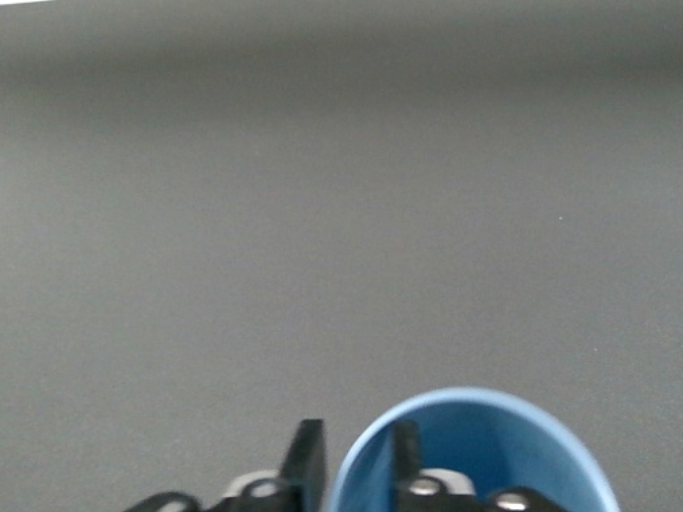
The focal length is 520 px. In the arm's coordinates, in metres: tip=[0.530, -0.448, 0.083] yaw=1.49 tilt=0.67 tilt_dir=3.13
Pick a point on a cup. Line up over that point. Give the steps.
Cup: pixel (487, 434)
Going straight down, the gripper lands at: (358, 472)
Offset right in the image ≈ 0.042 m
Offset up in the image ≈ 0.012 m
Image right, in the arm's axes = (cos(yaw), sin(yaw)) = (cos(1.49), sin(1.49)) = (0.081, 0.997)
Image up, in the arm's axes = (-sin(yaw), cos(yaw)) = (-0.997, 0.081)
Move = offset right × image right + offset up × image up = 0.042 × (0.081, 0.997) + 0.012 × (-0.997, 0.081) = (-0.009, 0.043) m
Target = tip + move = (0.530, -0.448) + (-0.009, 0.043) = (0.521, -0.405) m
Length of the move = √((-0.009)² + 0.043²) = 0.044 m
Lined up before moving (within 0.02 m)? 0.044 ≥ 0.02, so no
